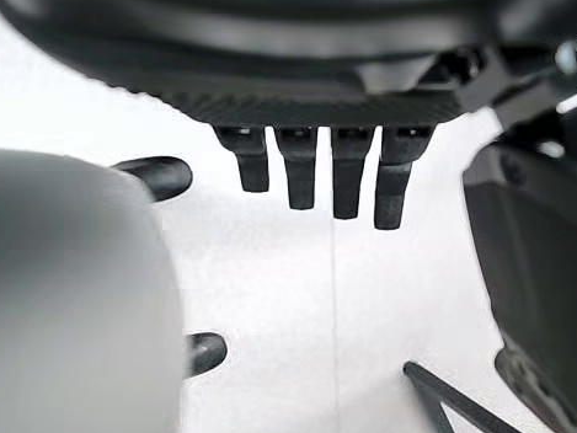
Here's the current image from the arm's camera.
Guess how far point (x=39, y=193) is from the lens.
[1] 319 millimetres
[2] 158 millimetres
2
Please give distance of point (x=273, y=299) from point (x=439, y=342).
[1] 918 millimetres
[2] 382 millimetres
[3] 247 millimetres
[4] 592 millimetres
2
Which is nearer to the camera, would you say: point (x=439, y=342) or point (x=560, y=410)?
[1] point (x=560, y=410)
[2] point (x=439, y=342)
1
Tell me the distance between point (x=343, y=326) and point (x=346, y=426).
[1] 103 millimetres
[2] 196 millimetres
2
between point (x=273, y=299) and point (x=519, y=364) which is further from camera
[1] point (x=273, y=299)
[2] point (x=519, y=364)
1
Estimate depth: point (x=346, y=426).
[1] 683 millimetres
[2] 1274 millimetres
1
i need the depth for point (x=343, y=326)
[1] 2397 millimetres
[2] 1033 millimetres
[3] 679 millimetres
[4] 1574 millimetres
3
